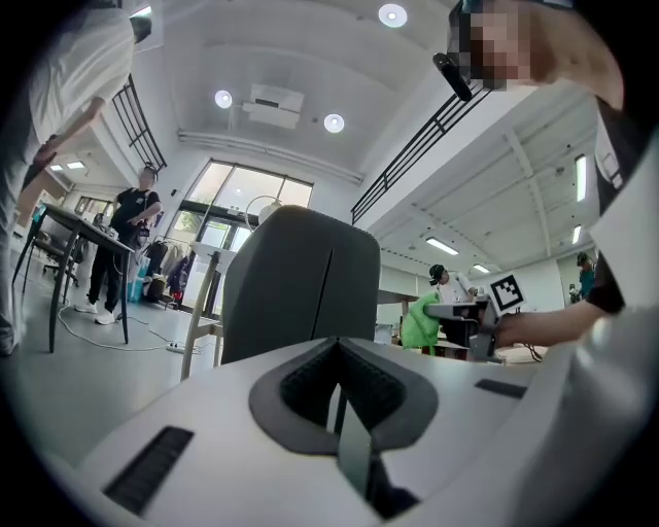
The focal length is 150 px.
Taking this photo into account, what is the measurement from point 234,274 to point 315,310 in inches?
8.13

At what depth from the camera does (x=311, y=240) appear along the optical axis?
13.96 inches

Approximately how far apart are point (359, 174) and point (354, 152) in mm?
722

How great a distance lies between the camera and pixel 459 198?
85.44 inches

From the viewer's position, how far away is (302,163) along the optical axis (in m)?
4.23

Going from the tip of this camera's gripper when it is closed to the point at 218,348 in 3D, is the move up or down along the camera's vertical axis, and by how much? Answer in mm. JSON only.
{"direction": "down", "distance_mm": 460}

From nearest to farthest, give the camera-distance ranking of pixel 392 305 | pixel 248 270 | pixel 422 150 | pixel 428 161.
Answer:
pixel 248 270
pixel 428 161
pixel 422 150
pixel 392 305

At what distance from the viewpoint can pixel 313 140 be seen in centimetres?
404.7

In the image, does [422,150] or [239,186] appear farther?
[239,186]

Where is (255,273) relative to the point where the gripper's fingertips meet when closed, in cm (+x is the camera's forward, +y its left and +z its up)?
(19.3, 16.5, 3.0)

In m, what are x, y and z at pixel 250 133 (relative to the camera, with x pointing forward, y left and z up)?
(3.716, 2.534, 4.042)

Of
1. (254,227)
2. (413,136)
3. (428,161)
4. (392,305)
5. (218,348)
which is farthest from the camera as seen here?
(392,305)

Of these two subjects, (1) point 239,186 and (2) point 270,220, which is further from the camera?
(1) point 239,186

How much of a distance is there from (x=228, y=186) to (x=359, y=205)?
12.832 ft

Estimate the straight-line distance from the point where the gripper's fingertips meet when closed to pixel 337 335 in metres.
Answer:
0.28

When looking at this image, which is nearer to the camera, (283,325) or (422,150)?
(283,325)

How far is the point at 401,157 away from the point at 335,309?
11.837ft

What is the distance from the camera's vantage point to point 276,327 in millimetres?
310

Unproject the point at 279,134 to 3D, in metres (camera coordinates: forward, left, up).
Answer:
(3.987, 1.656, 4.067)

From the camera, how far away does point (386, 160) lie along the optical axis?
3.43 meters

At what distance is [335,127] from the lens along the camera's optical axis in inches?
126.70

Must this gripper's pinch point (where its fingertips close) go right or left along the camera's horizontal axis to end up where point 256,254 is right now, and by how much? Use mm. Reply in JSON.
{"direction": "left", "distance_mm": 164}

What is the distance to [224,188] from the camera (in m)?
3.76

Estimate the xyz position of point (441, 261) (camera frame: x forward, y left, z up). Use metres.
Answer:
(4.806, -3.834, 0.004)

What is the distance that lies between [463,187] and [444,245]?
4.749 feet

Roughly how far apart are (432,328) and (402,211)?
8.735ft

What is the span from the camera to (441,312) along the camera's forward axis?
0.865ft
